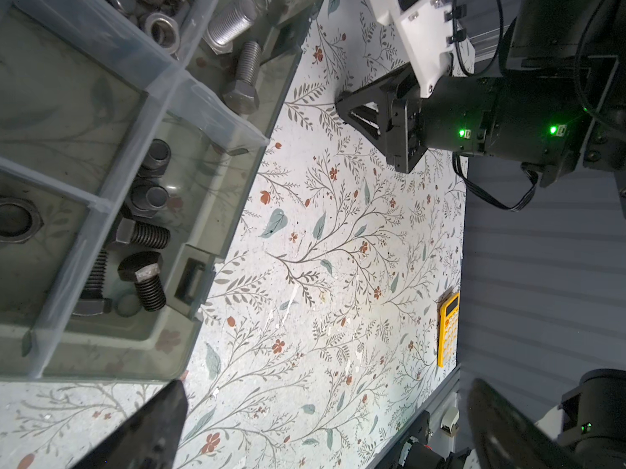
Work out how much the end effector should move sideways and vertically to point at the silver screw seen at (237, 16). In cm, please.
5.2 cm left and 12.2 cm up in the gripper's frame.

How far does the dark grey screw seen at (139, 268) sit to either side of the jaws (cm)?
Looks like 10.8 cm left.

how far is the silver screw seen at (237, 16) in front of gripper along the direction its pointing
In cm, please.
About 15.3 cm, forward only.

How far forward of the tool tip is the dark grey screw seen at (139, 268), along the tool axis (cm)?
8.1 cm more.

